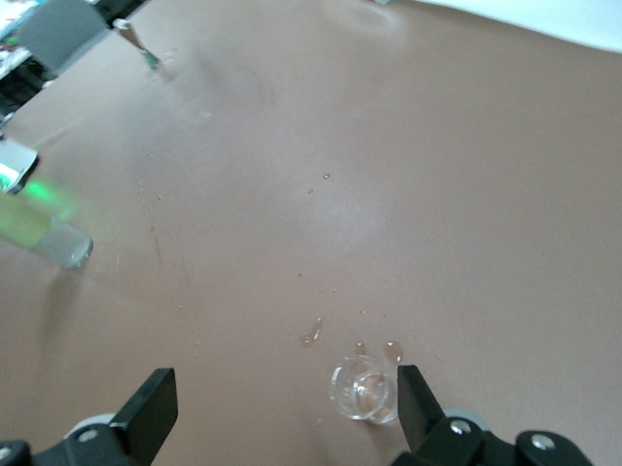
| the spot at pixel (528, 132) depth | 43.1cm. |
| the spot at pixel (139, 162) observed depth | 81.8cm. |
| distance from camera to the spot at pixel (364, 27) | 69.9cm. |
